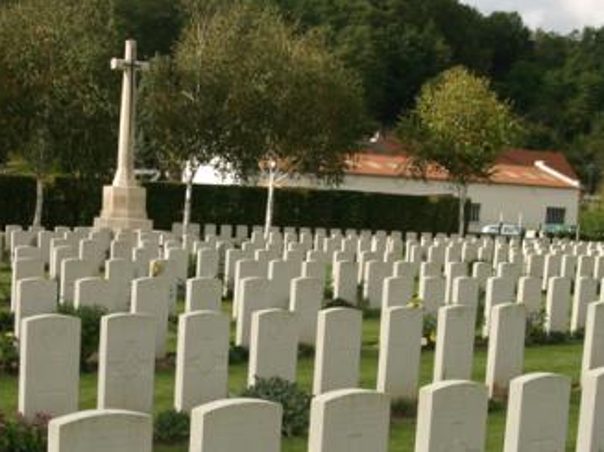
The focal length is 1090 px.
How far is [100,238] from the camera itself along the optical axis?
21.8 metres

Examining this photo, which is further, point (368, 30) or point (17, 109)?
point (368, 30)

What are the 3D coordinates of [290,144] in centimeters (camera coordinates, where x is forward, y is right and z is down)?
(3693, -41, -270)

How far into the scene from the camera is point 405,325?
1187cm

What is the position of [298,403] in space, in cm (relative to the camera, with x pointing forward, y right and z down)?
(1019, -3, 166)

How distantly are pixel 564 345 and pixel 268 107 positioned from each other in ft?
65.7

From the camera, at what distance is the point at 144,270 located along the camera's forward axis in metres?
18.5

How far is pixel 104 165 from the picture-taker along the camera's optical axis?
34994 mm

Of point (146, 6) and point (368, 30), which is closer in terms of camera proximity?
point (146, 6)

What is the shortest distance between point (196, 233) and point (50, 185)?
42.6 feet

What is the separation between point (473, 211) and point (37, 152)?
32.8 m

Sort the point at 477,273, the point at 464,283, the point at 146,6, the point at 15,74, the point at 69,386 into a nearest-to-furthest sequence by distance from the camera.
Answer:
1. the point at 69,386
2. the point at 464,283
3. the point at 477,273
4. the point at 15,74
5. the point at 146,6

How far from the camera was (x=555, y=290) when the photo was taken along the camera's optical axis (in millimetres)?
18352

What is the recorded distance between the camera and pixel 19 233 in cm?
2404

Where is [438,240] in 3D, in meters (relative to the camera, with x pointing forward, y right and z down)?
(32.69, 3.93, 0.46)

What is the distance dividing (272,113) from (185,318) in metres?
26.2

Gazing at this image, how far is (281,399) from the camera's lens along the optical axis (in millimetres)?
10148

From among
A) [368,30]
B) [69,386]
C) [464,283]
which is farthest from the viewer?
[368,30]

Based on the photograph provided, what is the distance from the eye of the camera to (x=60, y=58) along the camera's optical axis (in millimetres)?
33622

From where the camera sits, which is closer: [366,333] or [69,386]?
[69,386]

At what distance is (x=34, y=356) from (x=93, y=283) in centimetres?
447

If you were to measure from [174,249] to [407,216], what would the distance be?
107ft

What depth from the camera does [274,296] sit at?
15.9 metres
